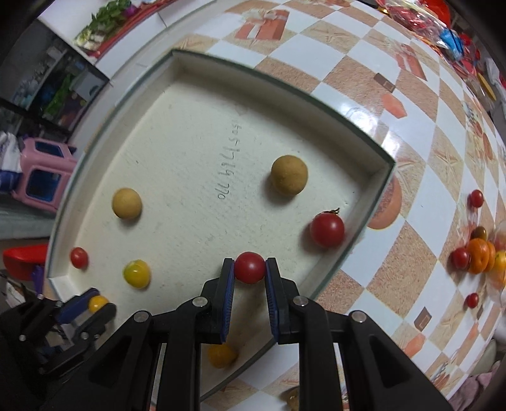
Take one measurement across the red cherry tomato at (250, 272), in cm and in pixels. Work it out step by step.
Real size ≈ 1.9 cm
Edges: (250, 251), (250, 284)
Size in pixels = 284 - 251 = 33 px
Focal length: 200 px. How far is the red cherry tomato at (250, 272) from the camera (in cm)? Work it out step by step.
Distance = focal length * real size / size in pixels = 200 * 1.9 / 33 = 11.5 cm
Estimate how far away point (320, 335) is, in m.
0.05
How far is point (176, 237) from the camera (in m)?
0.14
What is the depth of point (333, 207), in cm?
12.9
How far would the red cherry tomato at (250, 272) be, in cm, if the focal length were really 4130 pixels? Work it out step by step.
Distance = focal length * real size / size in pixels = 4130 * 1.9 / 33 = 237.8 cm
